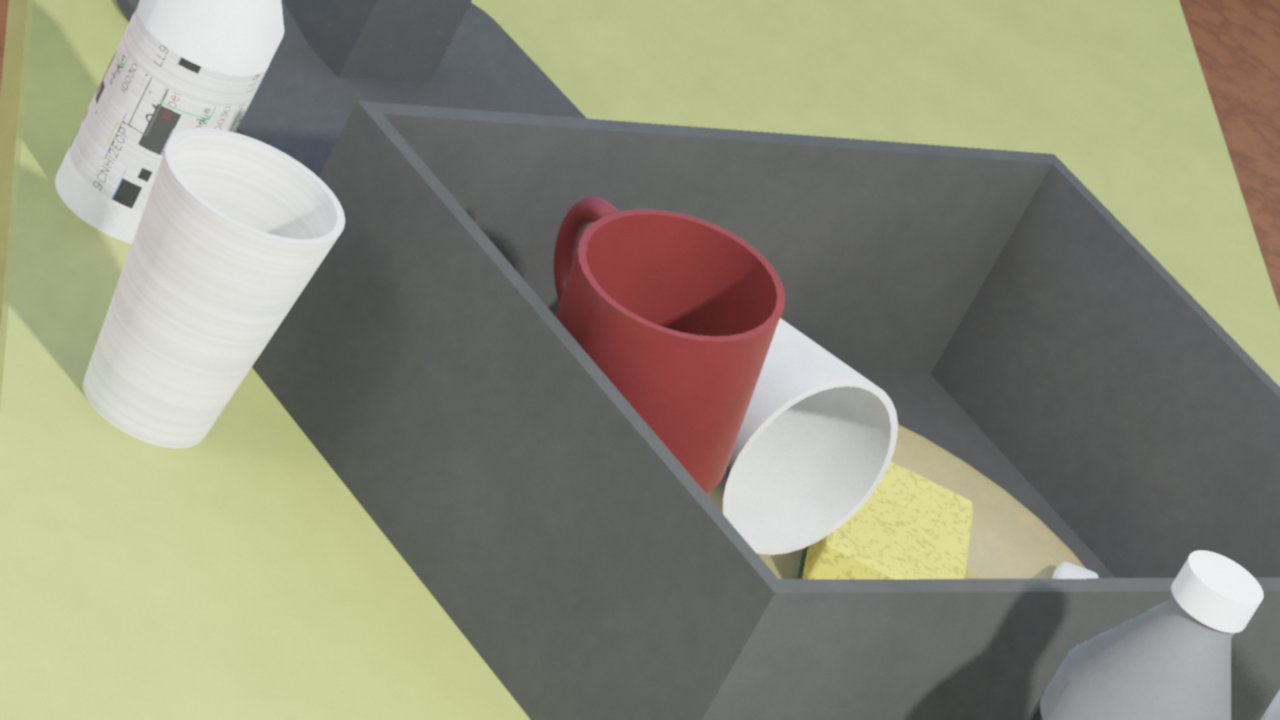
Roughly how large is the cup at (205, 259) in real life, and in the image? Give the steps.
Real span ≈ 12.1 cm
Edges: (102, 415), (278, 150)
Apparent span = √((278 − 102)² + (415 − 150)²) = 318 px
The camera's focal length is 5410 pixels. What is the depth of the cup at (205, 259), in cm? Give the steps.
Depth = focal length × real span ÷ apparent span = 5410 × 12.1 ÷ 318 = 205.9 cm
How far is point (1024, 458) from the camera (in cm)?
237.5
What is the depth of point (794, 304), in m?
2.330
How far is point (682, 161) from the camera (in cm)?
222.6
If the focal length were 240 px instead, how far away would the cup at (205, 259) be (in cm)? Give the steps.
Depth = focal length × real span ÷ apparent span = 240 × 12.1 ÷ 318 = 9.1 cm
